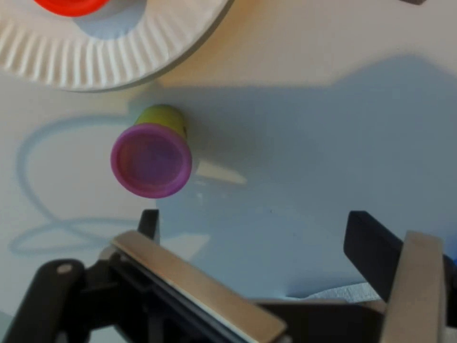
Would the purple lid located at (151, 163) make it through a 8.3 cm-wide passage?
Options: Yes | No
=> Yes
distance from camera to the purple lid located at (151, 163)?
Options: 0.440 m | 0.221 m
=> 0.221 m
